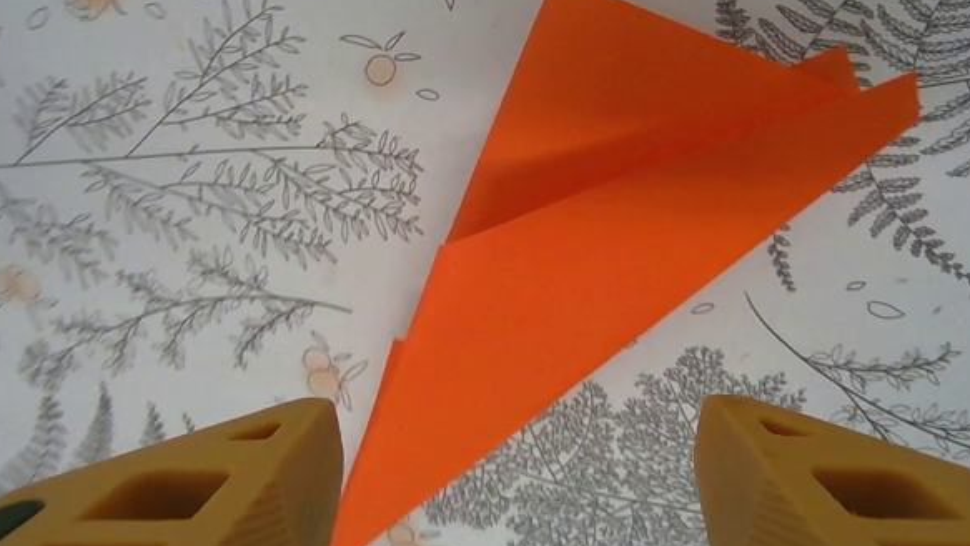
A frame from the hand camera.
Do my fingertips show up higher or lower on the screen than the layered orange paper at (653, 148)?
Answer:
Lower.
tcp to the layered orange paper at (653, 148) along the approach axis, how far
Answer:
~7.9 centimetres.
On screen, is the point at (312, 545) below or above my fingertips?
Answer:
Below.
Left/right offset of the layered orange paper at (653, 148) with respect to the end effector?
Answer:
Right by 3.3 centimetres.
